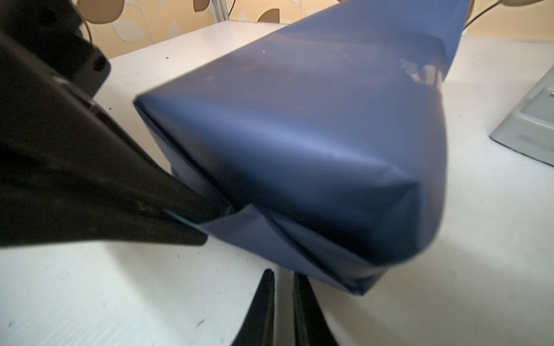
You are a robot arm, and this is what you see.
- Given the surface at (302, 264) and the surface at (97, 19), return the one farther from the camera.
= surface at (97, 19)
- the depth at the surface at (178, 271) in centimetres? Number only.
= 11.7
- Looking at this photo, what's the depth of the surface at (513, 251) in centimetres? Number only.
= 10.9
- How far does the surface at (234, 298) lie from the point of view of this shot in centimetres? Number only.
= 10.5
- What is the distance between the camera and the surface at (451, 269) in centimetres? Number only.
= 10.6
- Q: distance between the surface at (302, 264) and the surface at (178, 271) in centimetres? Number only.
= 8.1
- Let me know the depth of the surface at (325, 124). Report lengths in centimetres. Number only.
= 6.5
